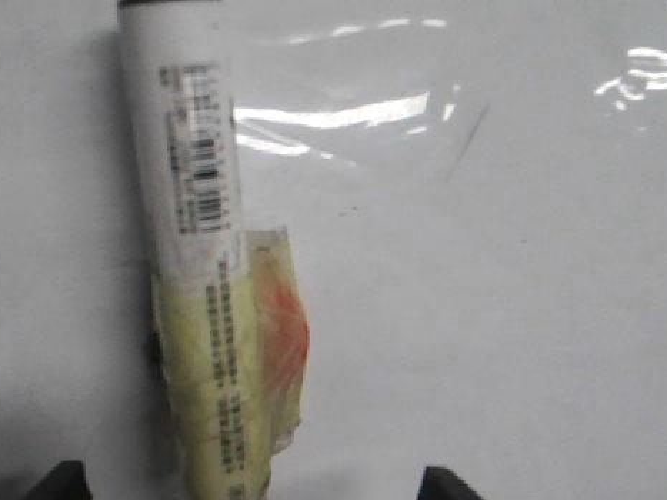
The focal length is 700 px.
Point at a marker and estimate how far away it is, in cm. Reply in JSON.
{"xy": [174, 43], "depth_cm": 10.1}
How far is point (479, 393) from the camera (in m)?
0.16
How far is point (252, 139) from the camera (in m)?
0.14
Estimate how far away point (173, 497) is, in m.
0.16
